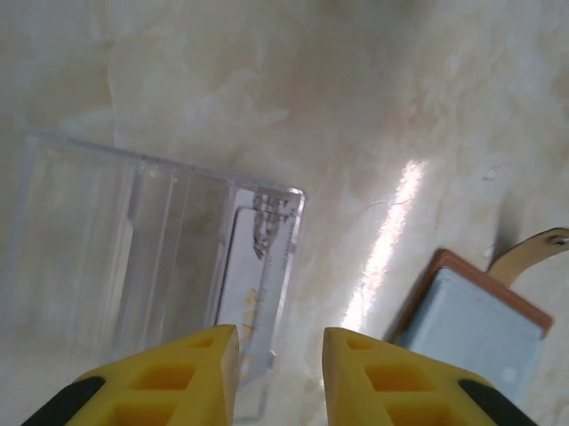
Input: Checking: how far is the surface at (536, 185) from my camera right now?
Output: I'd estimate 23.8 centimetres.
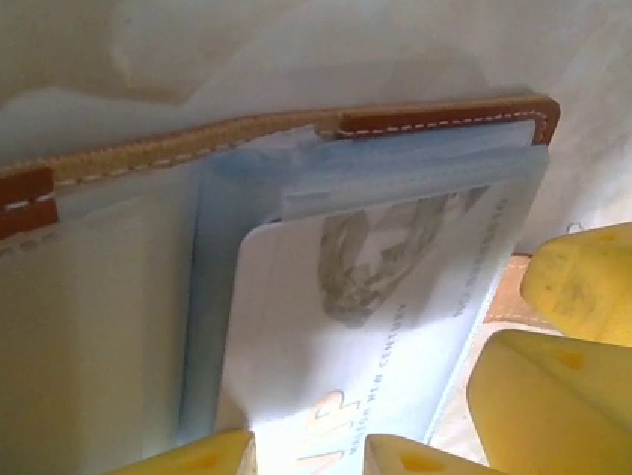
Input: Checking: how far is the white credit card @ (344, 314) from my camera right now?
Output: I'd estimate 8.9 centimetres.
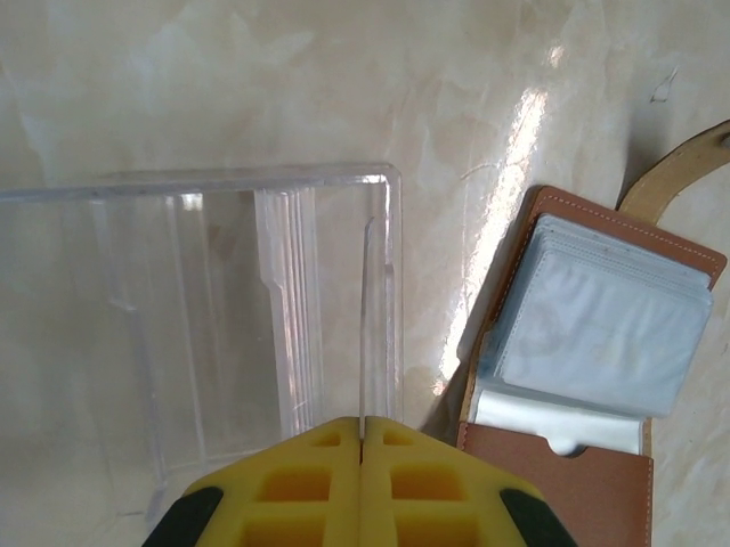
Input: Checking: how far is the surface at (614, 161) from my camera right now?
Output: I'd estimate 18.1 centimetres.
